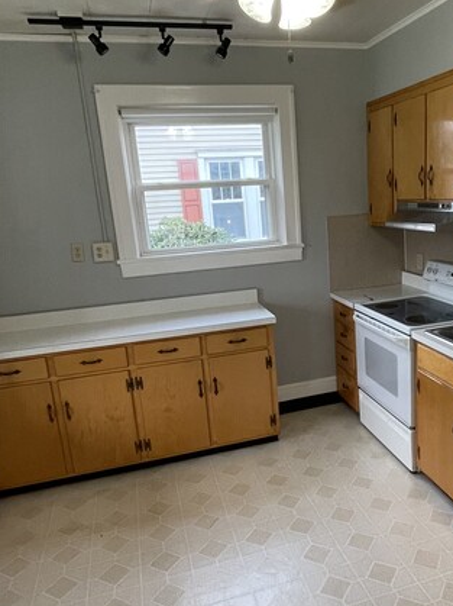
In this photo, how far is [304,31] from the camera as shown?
123 inches

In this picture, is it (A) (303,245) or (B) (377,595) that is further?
(A) (303,245)

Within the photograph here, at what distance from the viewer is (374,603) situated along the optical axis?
188 centimetres

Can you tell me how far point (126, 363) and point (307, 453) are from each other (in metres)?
1.23

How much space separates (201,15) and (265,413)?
235cm

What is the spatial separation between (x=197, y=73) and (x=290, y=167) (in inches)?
32.1

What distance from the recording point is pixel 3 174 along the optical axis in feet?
10.4

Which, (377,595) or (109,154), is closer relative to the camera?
(377,595)

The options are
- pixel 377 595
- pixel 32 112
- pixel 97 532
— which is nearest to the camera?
pixel 377 595

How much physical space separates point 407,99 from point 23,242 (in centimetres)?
245

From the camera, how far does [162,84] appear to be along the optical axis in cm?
321

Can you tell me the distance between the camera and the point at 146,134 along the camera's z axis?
333cm

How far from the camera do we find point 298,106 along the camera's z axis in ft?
11.2

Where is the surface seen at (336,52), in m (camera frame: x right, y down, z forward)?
(0.77, -1.69, 3.39)

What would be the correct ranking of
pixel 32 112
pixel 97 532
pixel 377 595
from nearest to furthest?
1. pixel 377 595
2. pixel 97 532
3. pixel 32 112

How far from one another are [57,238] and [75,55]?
1.07 meters

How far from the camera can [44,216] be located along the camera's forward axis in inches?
128

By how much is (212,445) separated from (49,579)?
1.15m

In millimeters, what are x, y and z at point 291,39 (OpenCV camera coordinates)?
(444, -1683, 3254)

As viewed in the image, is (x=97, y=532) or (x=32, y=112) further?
(x=32, y=112)

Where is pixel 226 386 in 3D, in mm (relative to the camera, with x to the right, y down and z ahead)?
(22, 524, 3130)

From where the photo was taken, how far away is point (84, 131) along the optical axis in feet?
10.5

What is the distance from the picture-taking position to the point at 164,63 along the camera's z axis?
321 centimetres
